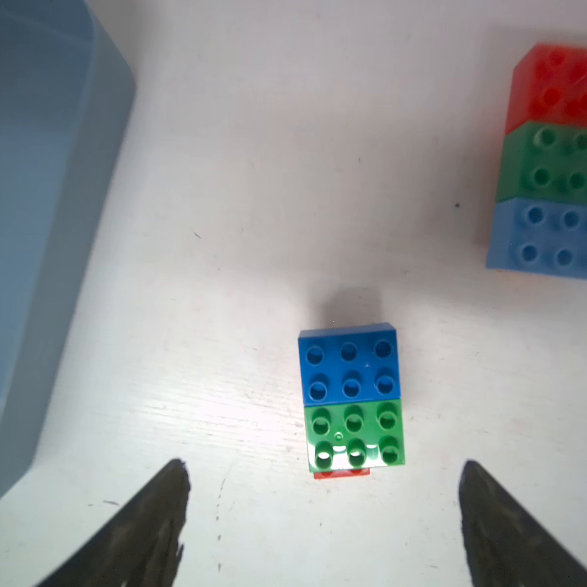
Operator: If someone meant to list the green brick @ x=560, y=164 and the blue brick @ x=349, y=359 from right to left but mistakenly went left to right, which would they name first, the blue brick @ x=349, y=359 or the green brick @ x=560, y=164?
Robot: The blue brick.
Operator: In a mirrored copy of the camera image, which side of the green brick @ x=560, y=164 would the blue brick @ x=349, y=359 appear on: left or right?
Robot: Right.
